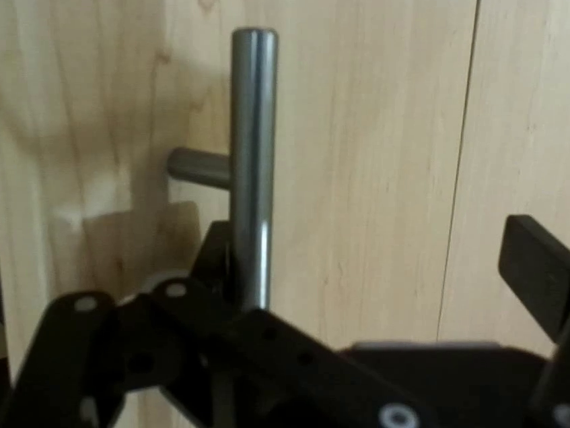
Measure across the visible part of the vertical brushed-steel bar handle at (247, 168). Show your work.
True span ~ 1.2 cm
Endpoints: (230, 168), (273, 169)
Span in the image = sqrt((273 - 230)**2 + (169 - 168)**2) = 43 px
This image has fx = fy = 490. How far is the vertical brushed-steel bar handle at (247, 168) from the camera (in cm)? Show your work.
Depth = focal length * true span / span in the image = 490 * 1.2 / 43 = 13.7 cm
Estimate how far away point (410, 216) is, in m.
0.38
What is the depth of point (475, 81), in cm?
40.0
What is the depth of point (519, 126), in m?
0.47
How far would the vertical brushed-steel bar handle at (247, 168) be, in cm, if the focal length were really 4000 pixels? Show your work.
Depth = focal length * true span / span in the image = 4000 * 1.2 / 43 = 111.6 cm
